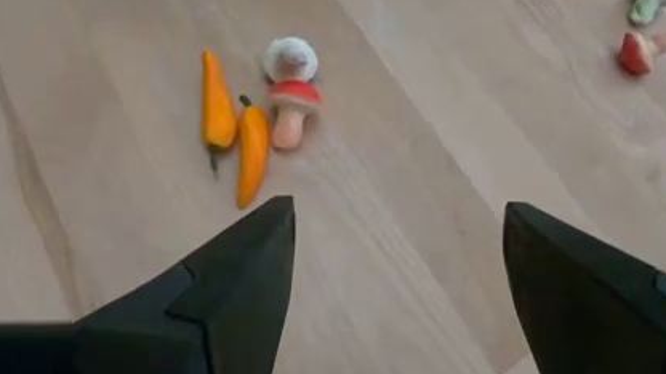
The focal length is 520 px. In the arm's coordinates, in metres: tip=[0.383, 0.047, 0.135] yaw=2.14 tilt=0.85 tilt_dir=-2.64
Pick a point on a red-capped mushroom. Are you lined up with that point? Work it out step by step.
Red-capped mushroom: pixel (639, 48)
Going straight down, the gripper lands at: (354, 319)
Error right in the picture ≈ 0.175 m
Error up in the picture ≈ 0.159 m
Picture right, in the arm's axes = (cos(yaw), sin(yaw)) = (cos(2.14), sin(2.14)) = (-0.539, 0.842)
Picture up, in the arm's axes = (-sin(yaw), cos(yaw)) = (-0.842, -0.539)
Move = error right * picture right + error up * picture up = 0.175 * (-0.539, 0.842) + 0.159 * (-0.842, -0.539) = (-0.228, 0.062) m
Target = tip + move = (0.383, 0.047) + (-0.228, 0.062) = (0.155, 0.109) m
Length of the move = sqrt((-0.228)^2 + 0.062^2) = 0.236 m
Lined up (within 0.02 m)? 0.236 >= 0.02, so no
